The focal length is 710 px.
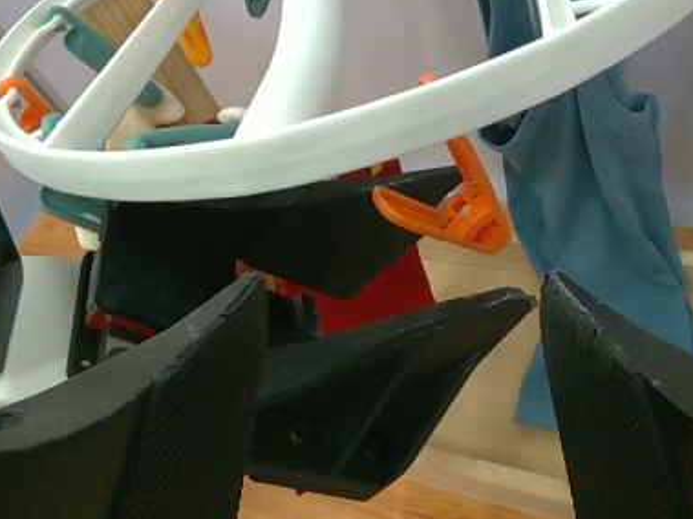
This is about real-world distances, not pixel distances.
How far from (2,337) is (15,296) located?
1.3cm

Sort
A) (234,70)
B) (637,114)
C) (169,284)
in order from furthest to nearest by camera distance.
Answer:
(234,70)
(637,114)
(169,284)

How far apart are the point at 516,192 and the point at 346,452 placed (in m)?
0.412

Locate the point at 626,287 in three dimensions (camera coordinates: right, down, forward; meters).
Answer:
(0.249, 0.026, 0.615)

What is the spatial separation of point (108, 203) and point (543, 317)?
0.149 m

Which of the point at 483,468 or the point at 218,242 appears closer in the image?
the point at 218,242

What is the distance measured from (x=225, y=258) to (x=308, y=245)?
0.095 feet

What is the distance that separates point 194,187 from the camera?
0.193 m

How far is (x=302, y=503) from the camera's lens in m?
0.653

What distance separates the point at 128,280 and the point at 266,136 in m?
0.071

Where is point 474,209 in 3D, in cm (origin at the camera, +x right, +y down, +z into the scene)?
(4.3, -1.7, 23.2)

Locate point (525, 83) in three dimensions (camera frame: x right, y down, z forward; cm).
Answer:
(4.4, -4.4, 17.0)

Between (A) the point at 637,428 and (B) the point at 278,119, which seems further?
(B) the point at 278,119

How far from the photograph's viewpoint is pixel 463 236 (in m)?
0.233

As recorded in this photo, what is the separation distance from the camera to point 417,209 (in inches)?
9.35

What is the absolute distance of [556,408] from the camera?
0.452 ft

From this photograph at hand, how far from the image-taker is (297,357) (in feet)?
0.667

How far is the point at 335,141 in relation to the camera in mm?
174

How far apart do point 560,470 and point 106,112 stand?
1.565 feet

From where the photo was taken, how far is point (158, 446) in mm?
91

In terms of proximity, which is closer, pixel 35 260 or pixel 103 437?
pixel 103 437

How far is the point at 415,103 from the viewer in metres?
0.169

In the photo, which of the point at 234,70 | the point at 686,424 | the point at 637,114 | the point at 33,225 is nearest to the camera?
the point at 686,424
